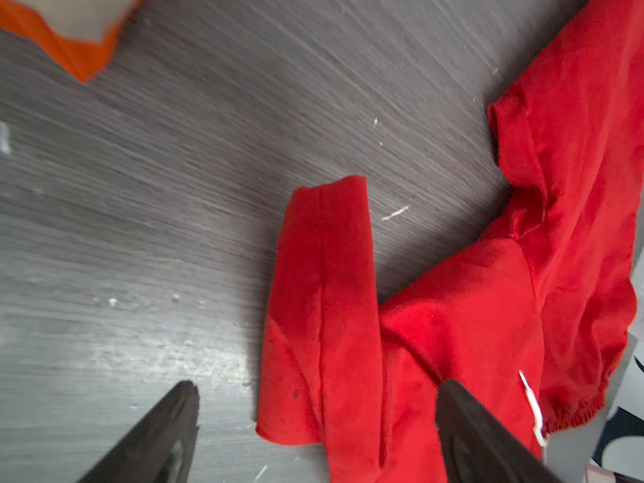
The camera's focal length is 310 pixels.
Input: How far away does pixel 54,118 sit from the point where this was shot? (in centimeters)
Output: Around 10.6 cm
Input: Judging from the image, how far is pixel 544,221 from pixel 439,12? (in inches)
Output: Around 6.3 in
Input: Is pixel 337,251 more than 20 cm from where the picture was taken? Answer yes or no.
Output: No
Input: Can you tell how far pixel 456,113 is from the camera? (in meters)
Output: Around 0.210 m
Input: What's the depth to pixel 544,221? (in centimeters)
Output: Around 23.8 cm
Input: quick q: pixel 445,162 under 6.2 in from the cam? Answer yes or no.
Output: No
